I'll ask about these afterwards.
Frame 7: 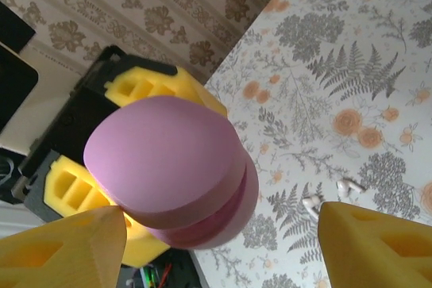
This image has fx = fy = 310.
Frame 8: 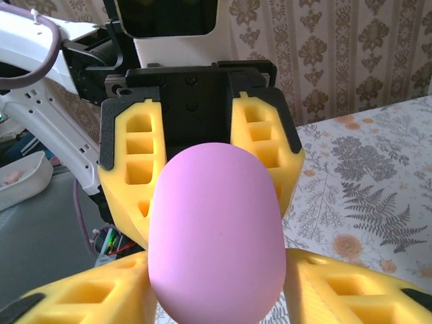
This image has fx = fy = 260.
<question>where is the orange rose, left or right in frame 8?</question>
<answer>Right</answer>
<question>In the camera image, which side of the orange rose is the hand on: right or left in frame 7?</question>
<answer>Left</answer>
